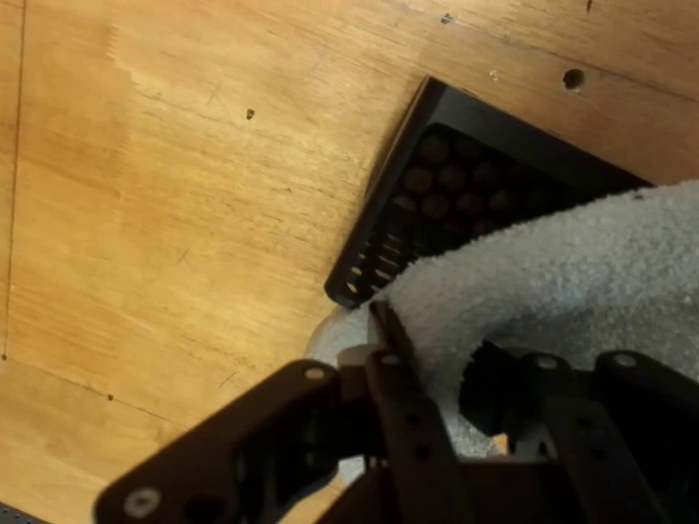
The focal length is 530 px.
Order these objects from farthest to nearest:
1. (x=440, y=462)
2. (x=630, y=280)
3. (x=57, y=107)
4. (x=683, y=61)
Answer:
(x=57, y=107), (x=683, y=61), (x=630, y=280), (x=440, y=462)

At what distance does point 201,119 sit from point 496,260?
0.695 feet

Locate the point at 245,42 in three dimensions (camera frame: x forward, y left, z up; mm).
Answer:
(283, 56, 118)

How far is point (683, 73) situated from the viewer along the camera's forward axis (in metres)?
0.265

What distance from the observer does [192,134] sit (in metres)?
0.304

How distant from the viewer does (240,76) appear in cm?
29.0

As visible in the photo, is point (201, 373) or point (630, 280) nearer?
point (630, 280)

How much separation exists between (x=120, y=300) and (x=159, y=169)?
0.097 metres

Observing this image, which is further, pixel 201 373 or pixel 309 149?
pixel 201 373

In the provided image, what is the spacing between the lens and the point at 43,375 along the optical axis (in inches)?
14.92

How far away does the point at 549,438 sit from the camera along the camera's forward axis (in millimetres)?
95

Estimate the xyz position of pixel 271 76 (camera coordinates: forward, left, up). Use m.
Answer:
(0.288, 0.043, 0.101)

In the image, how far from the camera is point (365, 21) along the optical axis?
273 mm

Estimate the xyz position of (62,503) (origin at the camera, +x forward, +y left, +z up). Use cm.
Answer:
(42.0, 23.3, -19.7)

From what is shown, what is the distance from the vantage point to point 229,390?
1.184 feet

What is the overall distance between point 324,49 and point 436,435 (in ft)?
0.773

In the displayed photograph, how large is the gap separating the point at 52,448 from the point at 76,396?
0.193ft

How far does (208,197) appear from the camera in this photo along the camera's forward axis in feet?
1.037

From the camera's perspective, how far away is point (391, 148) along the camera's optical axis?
0.268 metres

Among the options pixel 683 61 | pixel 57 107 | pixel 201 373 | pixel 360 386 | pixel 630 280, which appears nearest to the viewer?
pixel 360 386

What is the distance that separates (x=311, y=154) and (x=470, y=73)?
0.093 meters

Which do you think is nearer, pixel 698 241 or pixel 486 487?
pixel 486 487

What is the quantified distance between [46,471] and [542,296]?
1.398 feet
